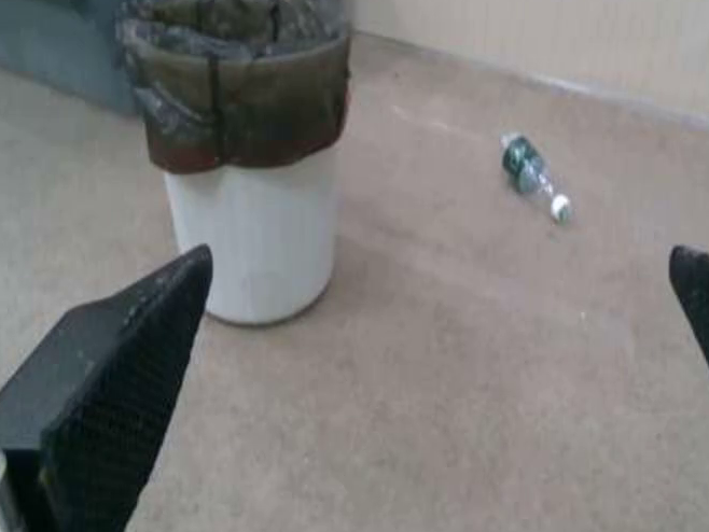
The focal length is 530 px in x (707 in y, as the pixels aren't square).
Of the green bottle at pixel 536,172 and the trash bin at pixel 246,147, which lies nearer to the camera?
The trash bin is the nearer one.
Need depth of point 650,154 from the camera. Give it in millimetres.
Around 1098 millimetres.
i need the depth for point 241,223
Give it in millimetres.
Around 588 millimetres.
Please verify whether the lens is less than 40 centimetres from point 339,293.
No.
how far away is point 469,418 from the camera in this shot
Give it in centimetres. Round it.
Roughly 55 centimetres from the viewpoint.
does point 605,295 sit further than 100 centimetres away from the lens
No.
